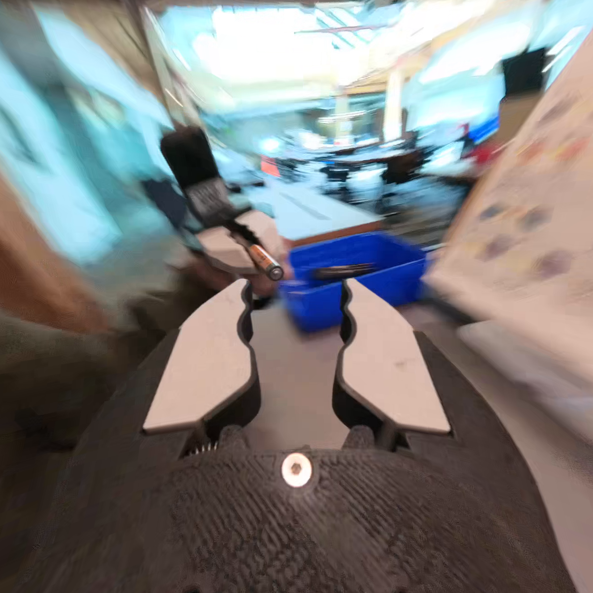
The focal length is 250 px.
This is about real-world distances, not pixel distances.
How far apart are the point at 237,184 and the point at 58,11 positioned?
368.1cm

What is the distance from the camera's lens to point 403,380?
0.07 meters

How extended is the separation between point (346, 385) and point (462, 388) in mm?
33

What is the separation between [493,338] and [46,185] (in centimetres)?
517.1

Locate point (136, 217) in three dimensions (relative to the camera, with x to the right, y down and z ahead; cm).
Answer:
(-318.7, -158.3, 497.0)

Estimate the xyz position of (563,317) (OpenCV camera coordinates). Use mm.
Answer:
(275, 22, 257)

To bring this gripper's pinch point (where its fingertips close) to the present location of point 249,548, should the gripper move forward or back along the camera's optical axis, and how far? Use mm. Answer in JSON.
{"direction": "back", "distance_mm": 104}

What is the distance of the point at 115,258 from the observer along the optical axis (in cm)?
368.1

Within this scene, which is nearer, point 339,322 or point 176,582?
point 176,582

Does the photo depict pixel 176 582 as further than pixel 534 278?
No

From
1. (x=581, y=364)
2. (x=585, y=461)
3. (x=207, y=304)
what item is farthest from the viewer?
(x=585, y=461)

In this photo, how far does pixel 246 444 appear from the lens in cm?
32.6

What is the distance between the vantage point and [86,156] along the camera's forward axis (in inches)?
165.94

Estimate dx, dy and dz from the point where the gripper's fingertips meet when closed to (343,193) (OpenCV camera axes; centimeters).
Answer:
(83.7, -181.8, 427.9)

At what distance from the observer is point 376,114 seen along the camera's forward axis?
2.66 m

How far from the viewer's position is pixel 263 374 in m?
0.42

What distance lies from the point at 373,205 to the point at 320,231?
3.56 m

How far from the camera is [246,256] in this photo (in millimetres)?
181

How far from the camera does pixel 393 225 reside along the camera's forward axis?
3.16m

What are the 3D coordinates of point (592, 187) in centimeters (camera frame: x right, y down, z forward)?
(30.8, -11.4, 25.9)

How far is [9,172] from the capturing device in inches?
118.52

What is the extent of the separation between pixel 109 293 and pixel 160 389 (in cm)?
324.0

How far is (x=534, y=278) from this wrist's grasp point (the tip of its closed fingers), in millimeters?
308

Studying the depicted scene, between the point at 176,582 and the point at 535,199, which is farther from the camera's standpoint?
the point at 535,199

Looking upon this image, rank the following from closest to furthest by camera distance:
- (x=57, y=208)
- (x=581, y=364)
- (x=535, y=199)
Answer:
(x=581, y=364), (x=535, y=199), (x=57, y=208)

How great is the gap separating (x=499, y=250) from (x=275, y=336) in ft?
1.25

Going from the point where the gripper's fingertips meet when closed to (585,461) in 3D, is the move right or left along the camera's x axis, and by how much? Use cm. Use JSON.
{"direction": "right", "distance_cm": 29.6}
